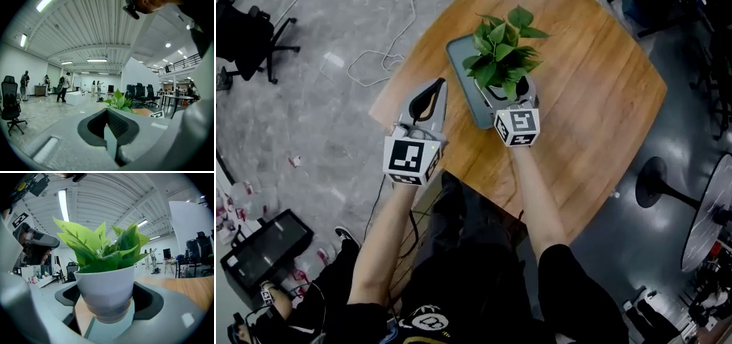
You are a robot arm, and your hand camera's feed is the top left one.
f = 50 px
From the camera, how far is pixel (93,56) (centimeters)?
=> ~292.8 cm
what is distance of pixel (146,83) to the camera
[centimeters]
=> ~360.0 cm
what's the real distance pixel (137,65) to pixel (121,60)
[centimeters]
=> ~165.2 cm
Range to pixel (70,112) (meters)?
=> ~1.660 m
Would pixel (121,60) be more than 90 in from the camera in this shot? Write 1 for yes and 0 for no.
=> 1
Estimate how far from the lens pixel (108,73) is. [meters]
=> ~4.784 m
